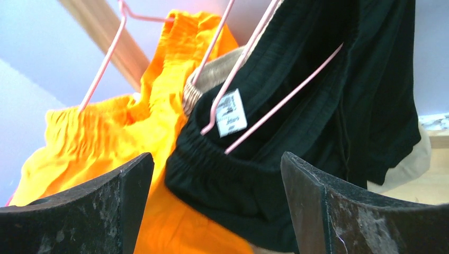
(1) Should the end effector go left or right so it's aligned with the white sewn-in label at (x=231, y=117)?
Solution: right
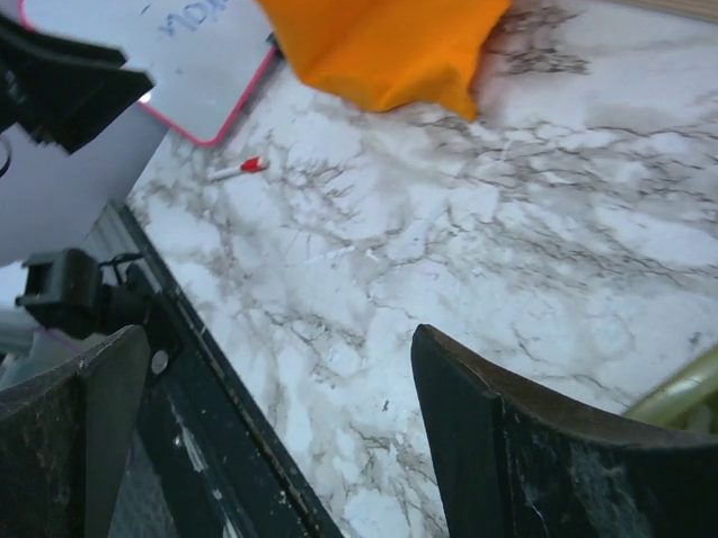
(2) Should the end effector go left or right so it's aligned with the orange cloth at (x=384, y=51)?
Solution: right
